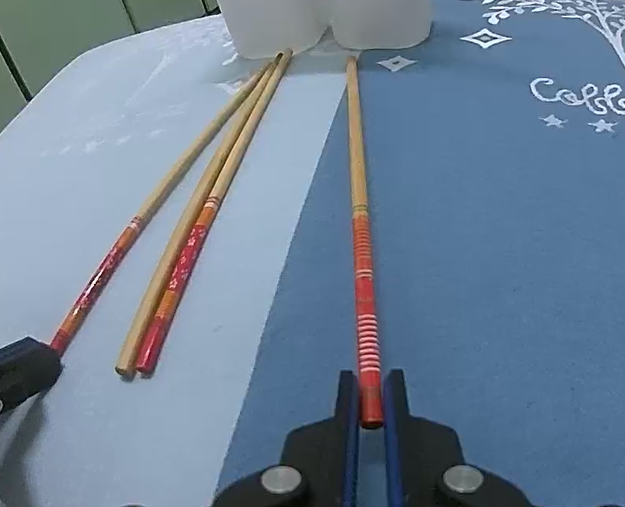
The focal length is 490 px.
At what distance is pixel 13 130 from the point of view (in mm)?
383

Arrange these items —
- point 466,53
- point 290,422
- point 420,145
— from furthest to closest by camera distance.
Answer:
1. point 466,53
2. point 420,145
3. point 290,422

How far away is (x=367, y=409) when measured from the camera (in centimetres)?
12.1

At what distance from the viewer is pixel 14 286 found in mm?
224

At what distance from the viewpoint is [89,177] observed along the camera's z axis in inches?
10.78

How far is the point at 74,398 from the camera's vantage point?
0.17m

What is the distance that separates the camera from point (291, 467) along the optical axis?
0.08 m

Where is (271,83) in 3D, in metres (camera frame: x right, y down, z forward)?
(-0.027, -0.103, 0.280)

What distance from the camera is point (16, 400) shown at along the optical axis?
15.4cm

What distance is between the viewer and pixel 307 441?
9.0 cm

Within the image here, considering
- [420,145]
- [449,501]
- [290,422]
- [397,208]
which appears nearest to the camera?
[449,501]

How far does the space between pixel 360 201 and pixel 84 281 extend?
0.436 ft

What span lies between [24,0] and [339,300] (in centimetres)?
156.4

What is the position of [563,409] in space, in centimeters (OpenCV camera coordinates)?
(7.2, 4.6, 12.2)

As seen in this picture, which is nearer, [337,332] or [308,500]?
[308,500]

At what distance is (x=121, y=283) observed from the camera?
203 mm

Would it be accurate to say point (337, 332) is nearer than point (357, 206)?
Yes

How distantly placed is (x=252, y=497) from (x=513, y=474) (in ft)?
0.26

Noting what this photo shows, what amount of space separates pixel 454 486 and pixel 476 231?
120 millimetres

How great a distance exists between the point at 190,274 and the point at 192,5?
77.62 inches

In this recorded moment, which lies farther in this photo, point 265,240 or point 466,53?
point 466,53

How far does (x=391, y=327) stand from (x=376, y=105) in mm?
137

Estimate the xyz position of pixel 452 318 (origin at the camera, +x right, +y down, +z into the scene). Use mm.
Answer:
(46, 21, 153)
